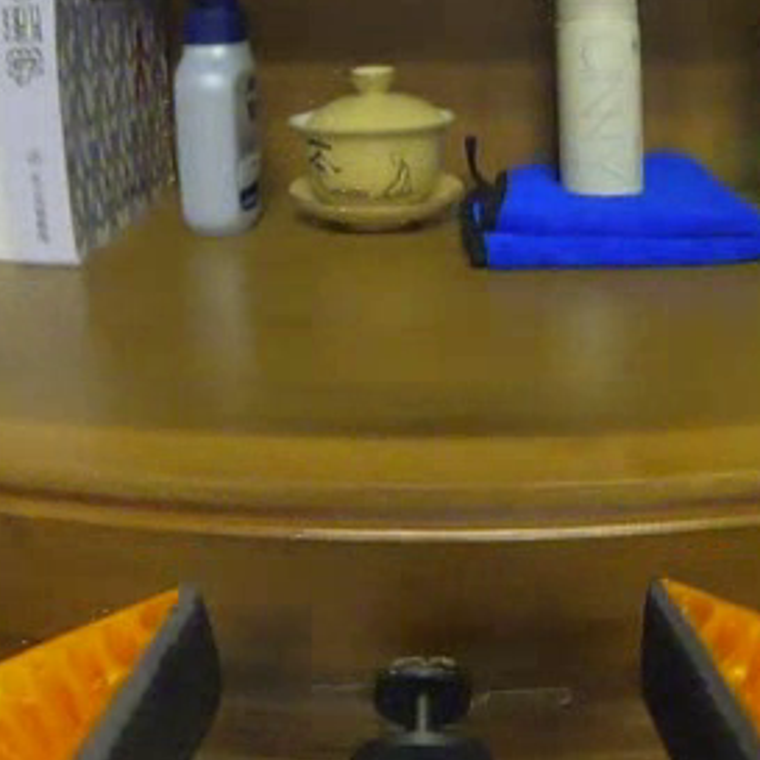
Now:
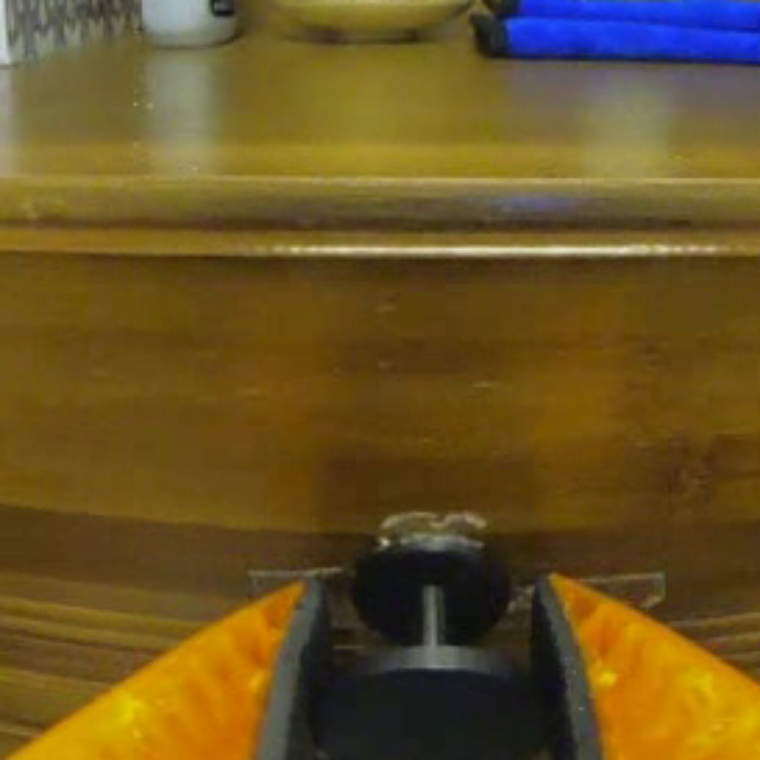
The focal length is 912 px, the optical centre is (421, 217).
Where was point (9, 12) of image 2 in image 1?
[74, 220]
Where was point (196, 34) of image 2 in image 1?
[228, 228]
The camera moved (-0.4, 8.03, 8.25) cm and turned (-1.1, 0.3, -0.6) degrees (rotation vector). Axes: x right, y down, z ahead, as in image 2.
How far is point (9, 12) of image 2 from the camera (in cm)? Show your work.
In image 1: (74, 220)
Lens distortion: too large to triangulate
Depth: about 31.5 cm
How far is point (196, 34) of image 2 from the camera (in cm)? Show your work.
In image 1: (228, 228)
Lens distortion: too large to triangulate
Depth: about 36.1 cm
